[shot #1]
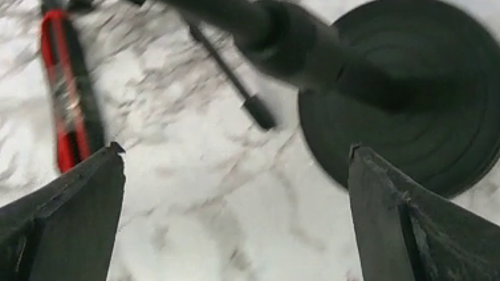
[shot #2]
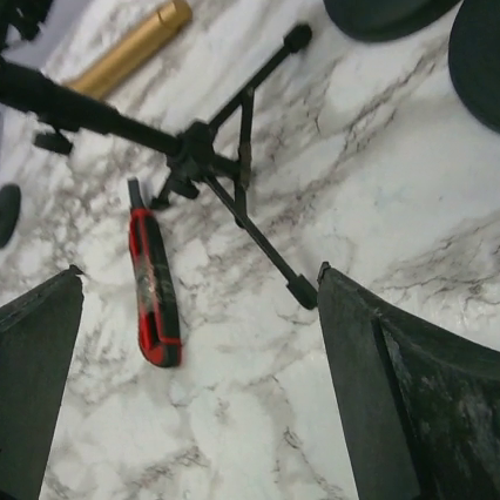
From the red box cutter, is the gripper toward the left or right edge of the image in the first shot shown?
right
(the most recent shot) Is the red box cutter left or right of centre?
left
